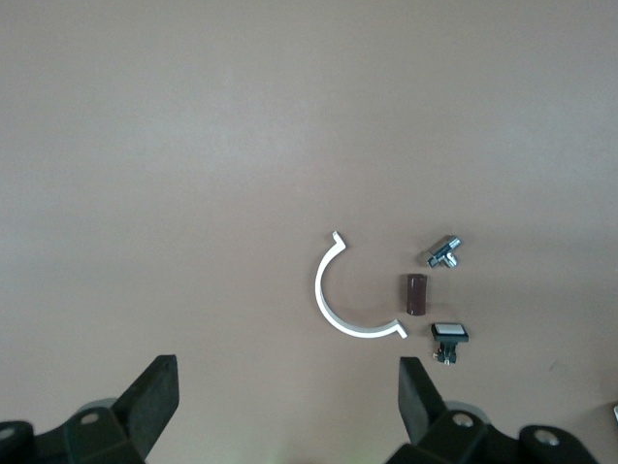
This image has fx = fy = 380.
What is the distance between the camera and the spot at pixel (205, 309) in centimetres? 63.5 centimetres
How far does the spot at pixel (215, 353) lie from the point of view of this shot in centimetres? 64.5 centimetres
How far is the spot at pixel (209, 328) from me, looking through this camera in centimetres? 64.0 centimetres
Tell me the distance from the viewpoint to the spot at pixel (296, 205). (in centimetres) 59.7 centimetres
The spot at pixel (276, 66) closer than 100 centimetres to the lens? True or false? True
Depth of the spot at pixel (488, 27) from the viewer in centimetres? 53.7 centimetres
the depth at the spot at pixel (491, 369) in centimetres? 60.4 centimetres
